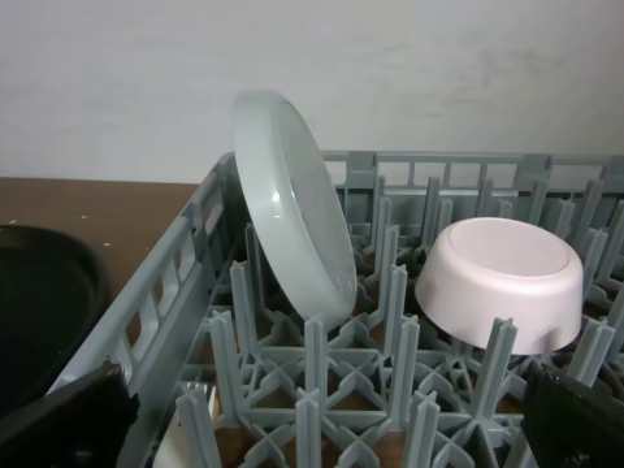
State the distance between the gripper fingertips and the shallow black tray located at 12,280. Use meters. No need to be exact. 0.42 m
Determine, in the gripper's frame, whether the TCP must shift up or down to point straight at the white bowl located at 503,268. down
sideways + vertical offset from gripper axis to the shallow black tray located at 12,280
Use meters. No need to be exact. left 0.30 m, down 0.13 m
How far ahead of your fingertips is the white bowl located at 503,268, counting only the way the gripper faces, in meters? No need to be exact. 0.18 m
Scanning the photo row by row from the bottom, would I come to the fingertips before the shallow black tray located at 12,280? yep
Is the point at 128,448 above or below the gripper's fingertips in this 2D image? below
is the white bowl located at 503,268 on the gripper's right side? yep
